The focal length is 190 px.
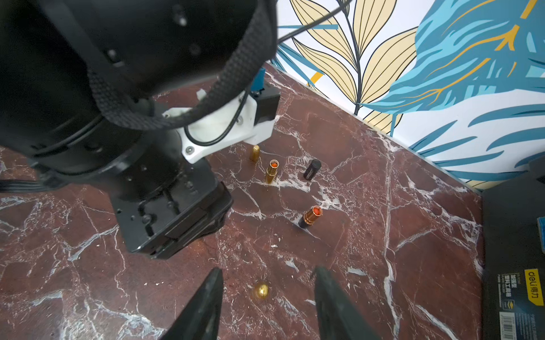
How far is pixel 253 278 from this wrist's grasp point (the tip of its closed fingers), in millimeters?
228

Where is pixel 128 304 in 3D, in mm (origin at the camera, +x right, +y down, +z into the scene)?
(-186, 170, 254)

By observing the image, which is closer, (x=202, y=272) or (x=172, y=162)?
(x=172, y=162)

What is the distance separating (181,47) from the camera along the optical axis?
0.06m

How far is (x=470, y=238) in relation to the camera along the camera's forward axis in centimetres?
40.1

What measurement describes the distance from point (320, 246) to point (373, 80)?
1.319ft

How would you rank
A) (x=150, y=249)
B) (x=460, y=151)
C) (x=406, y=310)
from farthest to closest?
(x=460, y=151), (x=406, y=310), (x=150, y=249)

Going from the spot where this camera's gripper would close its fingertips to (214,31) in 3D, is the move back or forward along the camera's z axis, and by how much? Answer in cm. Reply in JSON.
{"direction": "back", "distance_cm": 3.7}

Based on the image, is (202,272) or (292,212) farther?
(292,212)

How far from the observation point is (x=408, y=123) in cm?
49.6

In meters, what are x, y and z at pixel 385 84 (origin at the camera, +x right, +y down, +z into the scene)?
(0.292, -0.192, 0.471)

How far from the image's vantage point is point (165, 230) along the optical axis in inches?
4.72

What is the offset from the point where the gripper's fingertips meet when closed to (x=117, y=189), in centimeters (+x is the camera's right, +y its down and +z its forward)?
(-8.6, -3.9, 1.4)

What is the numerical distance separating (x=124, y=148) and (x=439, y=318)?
48.0 centimetres

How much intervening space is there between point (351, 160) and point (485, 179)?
0.35m

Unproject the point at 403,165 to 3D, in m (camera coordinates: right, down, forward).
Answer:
(0.333, -0.004, 0.468)

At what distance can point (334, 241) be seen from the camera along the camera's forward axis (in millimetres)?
346

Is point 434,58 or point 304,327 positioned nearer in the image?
point 304,327

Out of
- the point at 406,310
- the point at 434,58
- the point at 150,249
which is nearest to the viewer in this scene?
the point at 150,249

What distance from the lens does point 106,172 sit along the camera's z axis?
9.6cm

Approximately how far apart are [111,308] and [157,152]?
0.868 feet

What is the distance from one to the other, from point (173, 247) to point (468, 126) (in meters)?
0.61

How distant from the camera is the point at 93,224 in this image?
29.2 centimetres

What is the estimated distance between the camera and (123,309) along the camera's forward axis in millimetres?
251

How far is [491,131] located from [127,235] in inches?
25.76

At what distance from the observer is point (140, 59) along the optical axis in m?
0.06

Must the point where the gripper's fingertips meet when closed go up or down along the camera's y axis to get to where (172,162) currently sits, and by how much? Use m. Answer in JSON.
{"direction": "up", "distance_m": 0.054}
